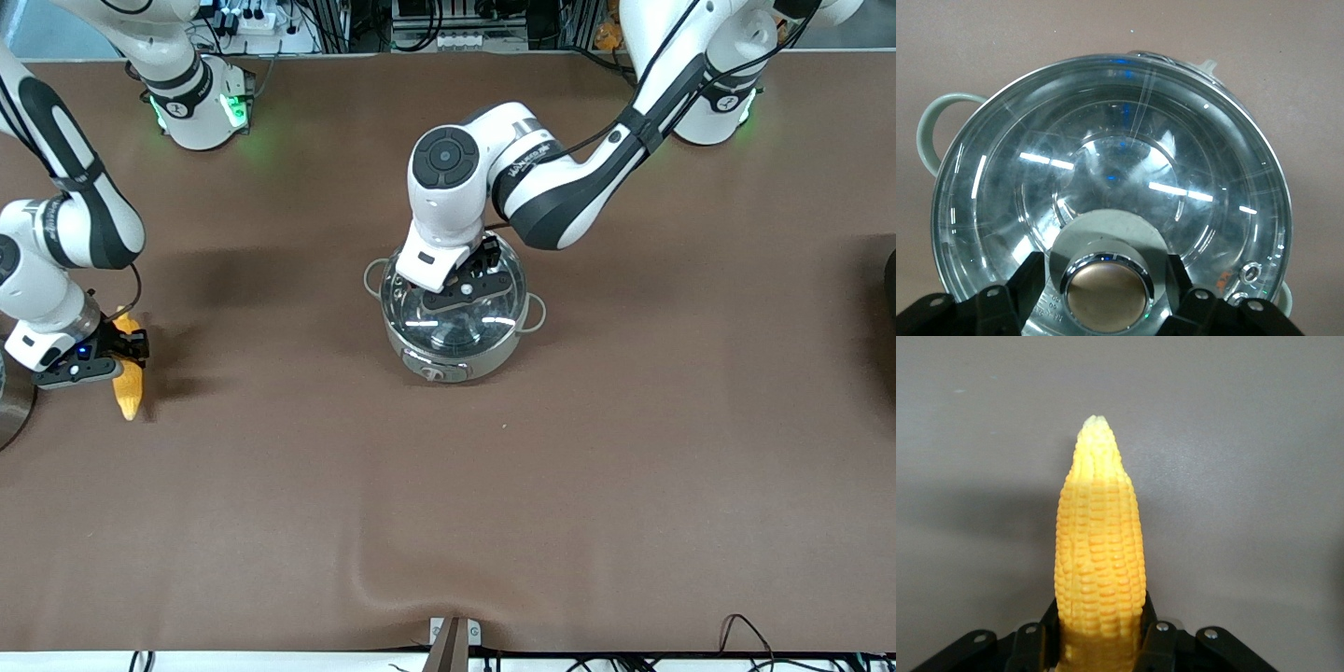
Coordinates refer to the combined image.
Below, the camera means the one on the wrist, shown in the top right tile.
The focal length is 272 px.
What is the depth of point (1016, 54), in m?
0.288
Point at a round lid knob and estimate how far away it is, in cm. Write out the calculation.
Pixel: (1106, 294)
Opposite edges: (1079, 269), (1133, 323)
Apparent size = √((1133 − 1079)² + (323 − 269)²) = 76 px
True size ≈ 3.7 cm
Distance from the camera = focal length × true size / apparent size = 272 × 3.7 / 76 = 13.2 cm
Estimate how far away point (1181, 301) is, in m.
0.114
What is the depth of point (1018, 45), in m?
0.286
